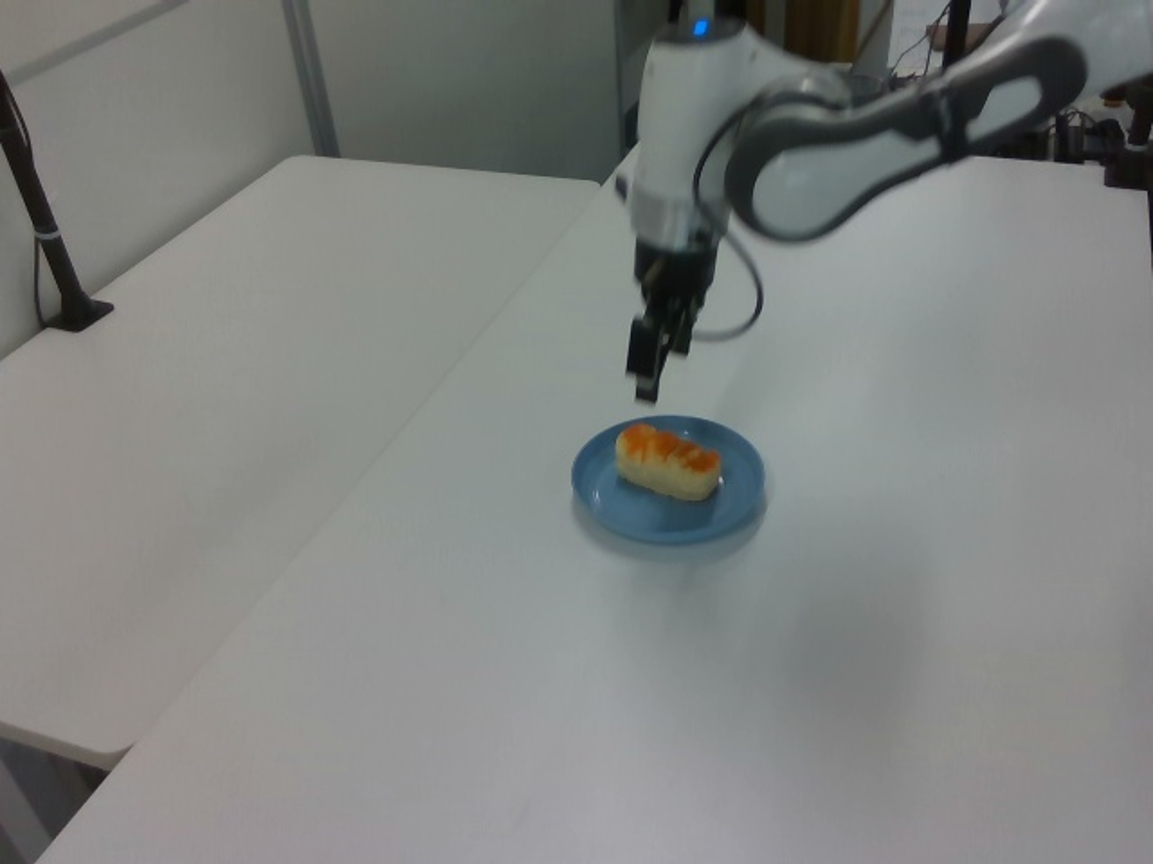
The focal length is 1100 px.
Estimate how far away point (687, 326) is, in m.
1.090
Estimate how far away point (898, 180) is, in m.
0.802
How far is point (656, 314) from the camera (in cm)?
99.0
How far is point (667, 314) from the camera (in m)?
0.991
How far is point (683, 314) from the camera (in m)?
1.007
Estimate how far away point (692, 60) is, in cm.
84.2
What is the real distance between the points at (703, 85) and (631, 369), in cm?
26.3
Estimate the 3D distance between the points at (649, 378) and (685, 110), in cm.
24.4
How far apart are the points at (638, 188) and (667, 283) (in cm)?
9.0
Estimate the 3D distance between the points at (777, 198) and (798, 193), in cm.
1.6
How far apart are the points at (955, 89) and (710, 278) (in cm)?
28.5
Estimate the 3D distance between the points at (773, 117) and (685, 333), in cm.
31.7
